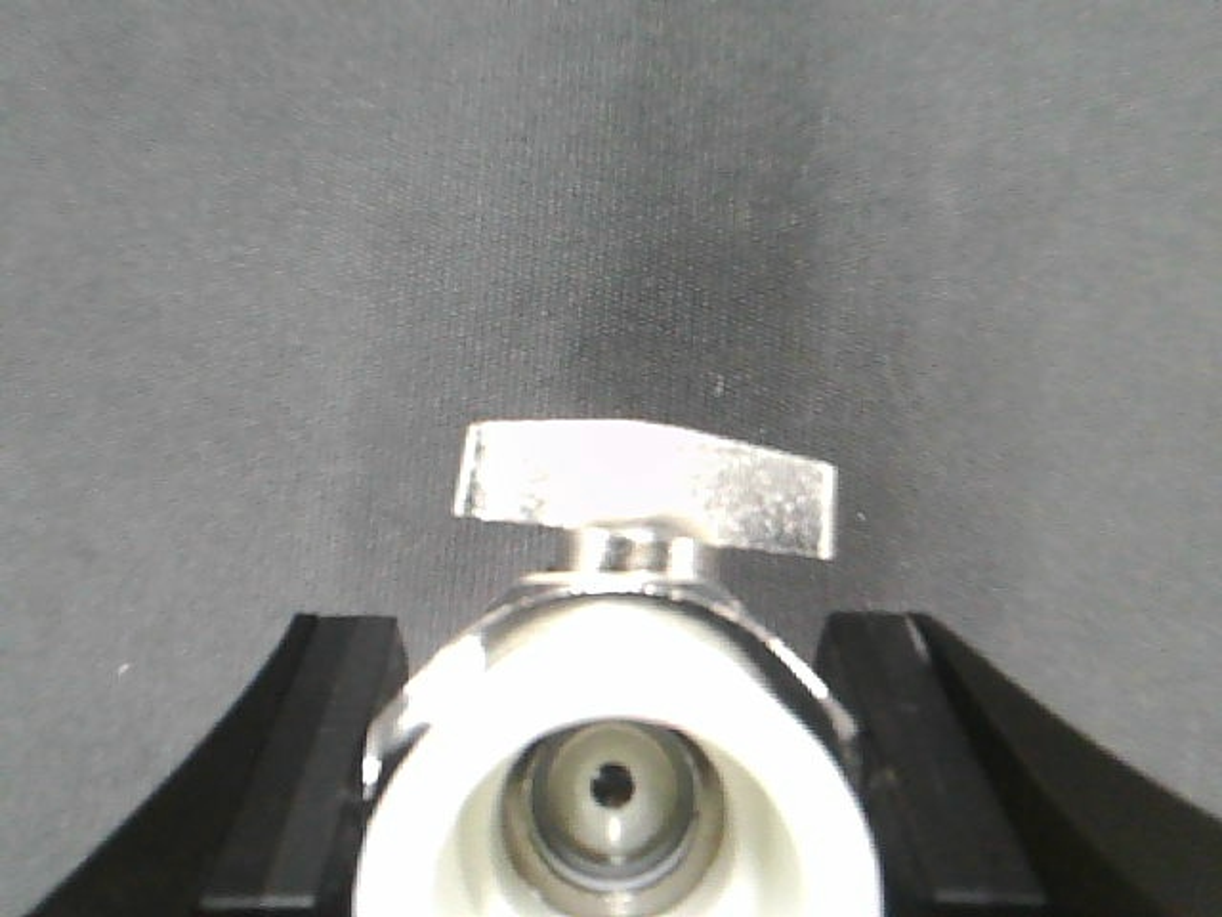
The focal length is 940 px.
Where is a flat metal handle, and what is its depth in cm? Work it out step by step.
Position in the image: (644, 493)
Edges: (644, 523), (655, 423)
Apparent span = sqrt((655 - 644)**2 + (523 - 423)**2) = 101 px
True span ~ 1.2 cm
Depth = focal length * true span / apparent span = 940 * 1.2 / 101 = 11.2 cm
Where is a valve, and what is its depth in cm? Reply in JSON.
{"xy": [632, 660], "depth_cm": 9.2}
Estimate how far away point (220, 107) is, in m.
0.234
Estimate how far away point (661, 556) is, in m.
0.110
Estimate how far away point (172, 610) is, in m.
0.226
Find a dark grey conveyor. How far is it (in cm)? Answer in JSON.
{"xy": [287, 287], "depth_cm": 23.1}
